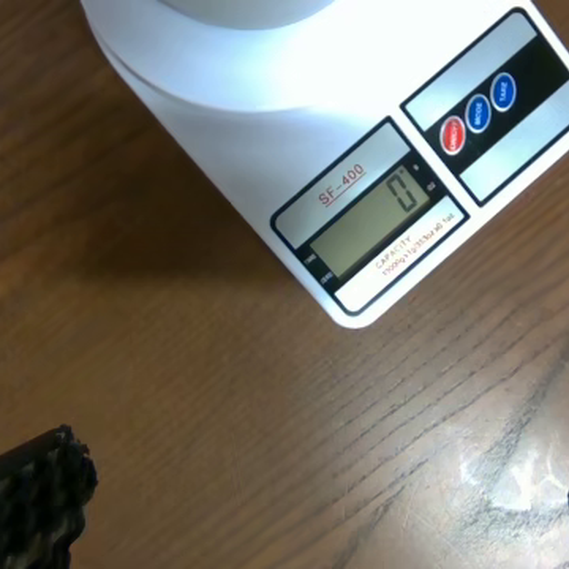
To get to the scale seen at column 372, row 116, does the display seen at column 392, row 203 need to travel up or down in the frame? Answer in JSON.
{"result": "up"}
Left or right: in which direction does the display need to move to be horizontally centred, with the camera kept still? Answer in JSON.
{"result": "left"}
Move the scale seen at column 372, row 116, not the camera: which way, horizontally, gets it centred in the image? Answer in JSON.
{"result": "left"}
Does the display have a width above 40 millimeters? Answer in JSON.
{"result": false}
